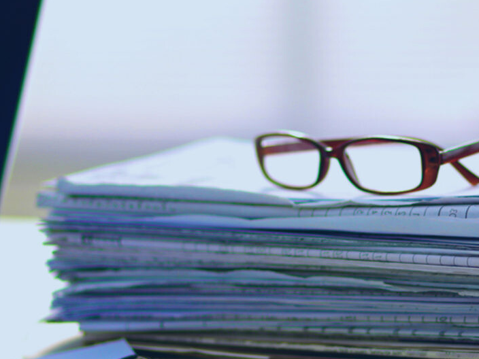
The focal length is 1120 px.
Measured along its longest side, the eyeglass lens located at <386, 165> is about 5.9 centimeters.
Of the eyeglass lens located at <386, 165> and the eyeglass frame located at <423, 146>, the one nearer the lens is the eyeglass frame.
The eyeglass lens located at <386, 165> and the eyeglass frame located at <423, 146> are 14.8 centimeters apart.
